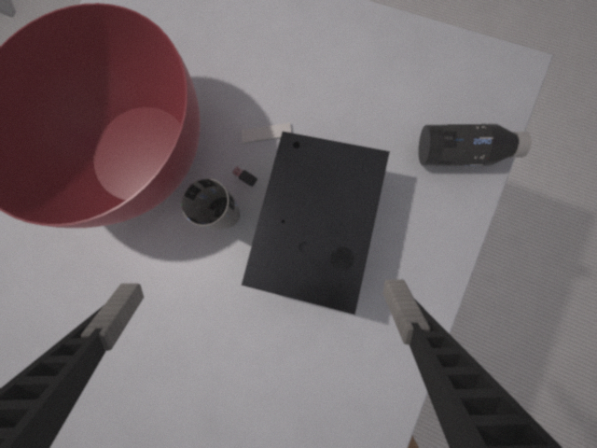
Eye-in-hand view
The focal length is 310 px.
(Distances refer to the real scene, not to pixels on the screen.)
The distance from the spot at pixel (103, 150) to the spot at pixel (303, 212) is 13 inches.
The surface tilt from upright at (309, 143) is 90°.
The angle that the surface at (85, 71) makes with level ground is 64°.
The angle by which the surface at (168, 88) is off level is 55°.
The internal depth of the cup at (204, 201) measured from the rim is 3 inches.
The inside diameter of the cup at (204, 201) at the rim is 2 inches.
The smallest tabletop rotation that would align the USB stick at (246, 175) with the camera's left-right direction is 34°.
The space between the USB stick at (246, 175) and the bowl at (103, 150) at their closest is 2 inches.
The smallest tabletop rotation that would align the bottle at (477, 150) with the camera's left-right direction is 2°.
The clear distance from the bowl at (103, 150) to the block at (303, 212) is 4 inches.
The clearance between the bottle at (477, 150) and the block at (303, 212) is 2 inches.
